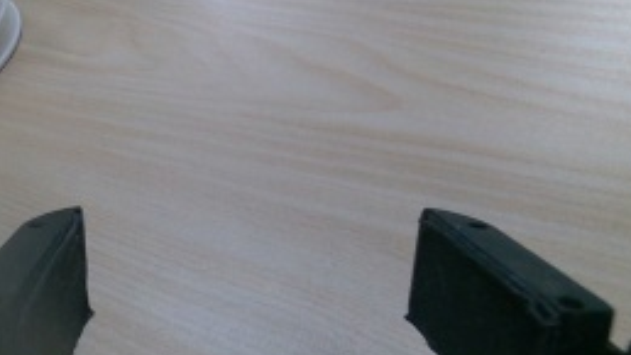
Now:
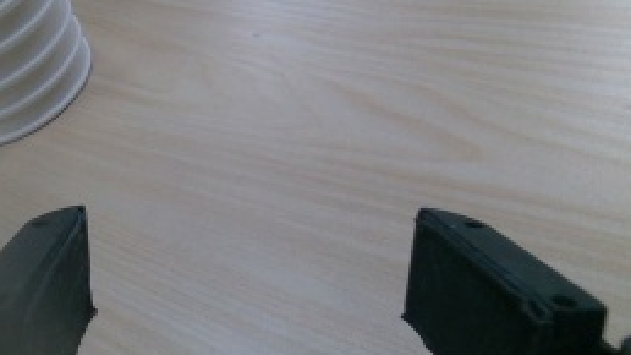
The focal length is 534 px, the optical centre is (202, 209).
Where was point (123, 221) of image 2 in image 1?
[52, 187]
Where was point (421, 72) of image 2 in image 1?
[346, 26]
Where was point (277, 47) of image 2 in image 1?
[207, 6]
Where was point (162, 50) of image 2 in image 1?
[92, 13]
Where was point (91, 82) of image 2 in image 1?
[20, 48]
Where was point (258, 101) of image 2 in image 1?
[186, 61]
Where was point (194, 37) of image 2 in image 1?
out of view
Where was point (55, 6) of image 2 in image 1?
out of view
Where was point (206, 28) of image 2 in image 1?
out of view
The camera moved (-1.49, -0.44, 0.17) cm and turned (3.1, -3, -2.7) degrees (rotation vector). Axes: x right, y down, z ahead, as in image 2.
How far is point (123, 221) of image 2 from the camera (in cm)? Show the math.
Match in image 1: (52, 187)
Lens distortion: small
Without the rotation = (52, 187) rotated by (-3.1, 3, 2.7) degrees = (82, 210)
Shift in x = 82 - 123 = -41 px
Pixels from centre = 82 - 202 = -120 px
Depth = (focal length · move right - pixels from centre · move ahead) / shift = (534 · (-1.49) - (-120) · 0.17) / (-41) = (-795.66 - (-20.4)) / (-41) = -775.26 / (-41) = 18.9 cm
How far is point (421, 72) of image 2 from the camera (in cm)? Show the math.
Match in image 1: (346, 26)
Lens distortion: small
Without the rotation = (346, 26) rotated by (-3.1, 3, 2.7) degrees = (382, 63)
Shift in x = 382 - 421 = -39 px
Pixels from centre = 382 - 202 = 180 px
Depth = (focal length · move right - pixels from centre · move ahead) / shift = (534 · (-1.49) - 180 · 0.17) / (-39) = (-795.66 - 30.6) / (-39) = -826.26 / (-39) = 21.2 cm
